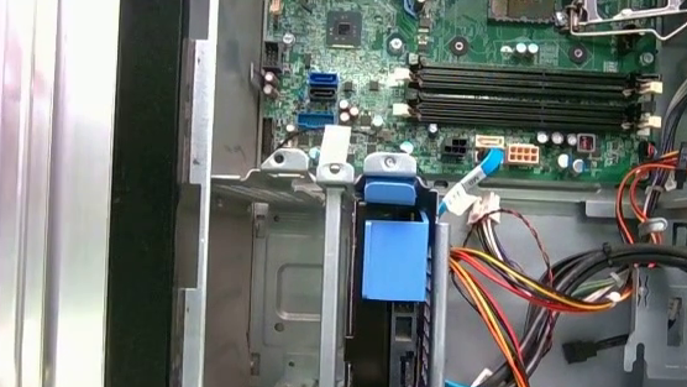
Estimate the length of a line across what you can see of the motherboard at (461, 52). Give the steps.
True size ≈ 24.2 cm
Edges: (265, 51), (655, 54)
Size in the image = √((655 − 265)² + (54 − 51)²) = 390 px
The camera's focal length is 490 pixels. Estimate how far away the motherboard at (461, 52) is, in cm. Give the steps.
Distance from the camera = focal length × true size / size in the image = 490 × 24.2 / 390 = 30.4 cm
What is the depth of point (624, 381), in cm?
31.9
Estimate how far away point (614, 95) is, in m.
0.30
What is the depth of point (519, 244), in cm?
31.3
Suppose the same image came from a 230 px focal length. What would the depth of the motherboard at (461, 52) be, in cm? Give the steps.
Distance from the camera = focal length × true size / size in the image = 230 × 24.2 / 390 = 14.3 cm
